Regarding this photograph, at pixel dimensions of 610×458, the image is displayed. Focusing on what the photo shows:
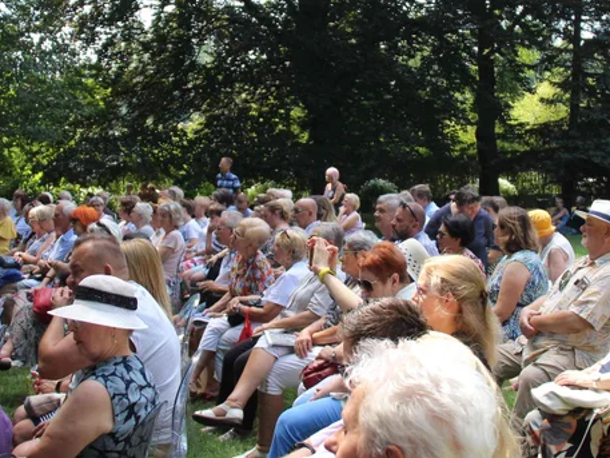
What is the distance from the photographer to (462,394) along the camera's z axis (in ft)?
7.07

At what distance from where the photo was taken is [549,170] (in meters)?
24.5

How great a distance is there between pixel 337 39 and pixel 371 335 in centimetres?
2035

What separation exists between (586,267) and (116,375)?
278 cm

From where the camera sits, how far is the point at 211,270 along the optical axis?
1035 cm

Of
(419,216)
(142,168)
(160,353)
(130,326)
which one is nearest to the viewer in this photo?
(130,326)

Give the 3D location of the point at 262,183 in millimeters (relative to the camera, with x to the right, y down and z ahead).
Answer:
(-1051, -1128, 25095)

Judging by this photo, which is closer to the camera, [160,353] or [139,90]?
[160,353]

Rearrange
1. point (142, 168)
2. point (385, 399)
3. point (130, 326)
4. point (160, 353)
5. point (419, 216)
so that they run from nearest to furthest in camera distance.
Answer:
point (385, 399) < point (130, 326) < point (160, 353) < point (419, 216) < point (142, 168)

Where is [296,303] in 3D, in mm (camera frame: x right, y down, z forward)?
(-54, 507, 6980)

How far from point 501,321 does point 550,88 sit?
21770 mm

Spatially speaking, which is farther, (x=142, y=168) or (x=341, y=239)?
(x=142, y=168)

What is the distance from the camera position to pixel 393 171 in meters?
24.1

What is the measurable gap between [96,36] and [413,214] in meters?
17.5

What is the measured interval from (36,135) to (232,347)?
11.9 m

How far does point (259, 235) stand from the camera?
8363 millimetres

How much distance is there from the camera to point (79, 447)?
3.71 metres

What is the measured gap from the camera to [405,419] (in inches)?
83.0

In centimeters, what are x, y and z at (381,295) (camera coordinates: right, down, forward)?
(38, 33, 506)

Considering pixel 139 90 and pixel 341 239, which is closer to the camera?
pixel 341 239

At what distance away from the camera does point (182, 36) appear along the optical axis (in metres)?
24.5

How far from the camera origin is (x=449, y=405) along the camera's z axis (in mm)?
2130

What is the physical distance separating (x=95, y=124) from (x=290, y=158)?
15.5ft
